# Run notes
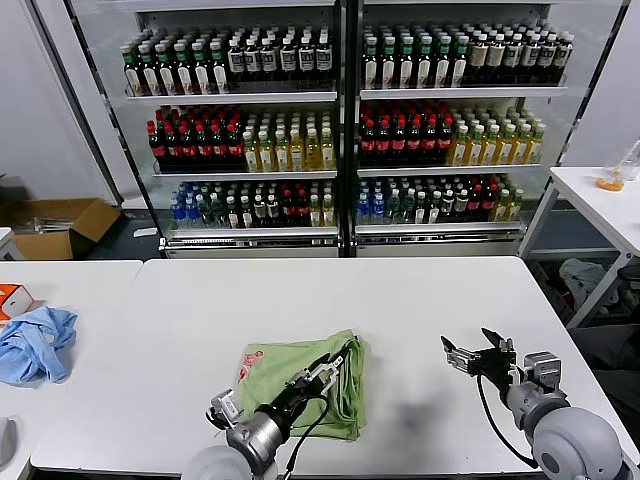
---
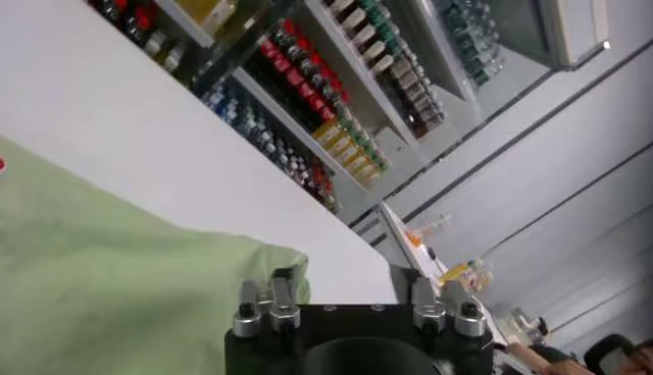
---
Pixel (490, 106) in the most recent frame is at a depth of one hundred fifty-seven centimetres.
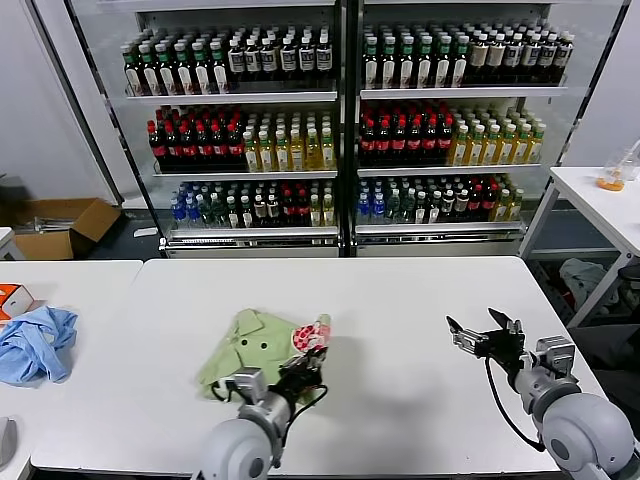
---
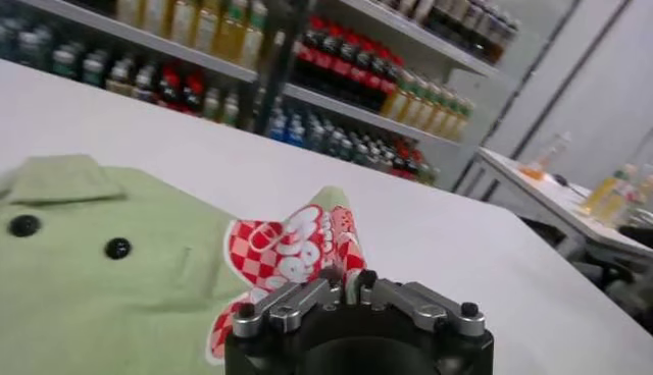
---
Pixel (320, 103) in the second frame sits one hundred thirty-eight centimetres from the camera.
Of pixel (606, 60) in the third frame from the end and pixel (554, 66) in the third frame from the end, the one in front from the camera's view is pixel (554, 66) in the third frame from the end.
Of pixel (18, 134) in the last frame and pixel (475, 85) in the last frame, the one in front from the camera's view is pixel (18, 134) in the last frame.
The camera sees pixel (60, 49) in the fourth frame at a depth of one hundred four centimetres.
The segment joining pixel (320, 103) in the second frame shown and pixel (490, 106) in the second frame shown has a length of eighty-one centimetres.
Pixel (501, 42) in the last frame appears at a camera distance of one hundred forty centimetres.
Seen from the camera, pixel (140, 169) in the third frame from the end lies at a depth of thirty-two centimetres.
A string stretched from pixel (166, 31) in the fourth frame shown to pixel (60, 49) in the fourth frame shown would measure thirty-three centimetres.
